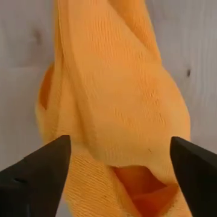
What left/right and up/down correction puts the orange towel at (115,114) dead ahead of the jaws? 0.4cm to the left, then 1.3cm up
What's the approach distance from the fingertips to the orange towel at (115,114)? 0.8cm
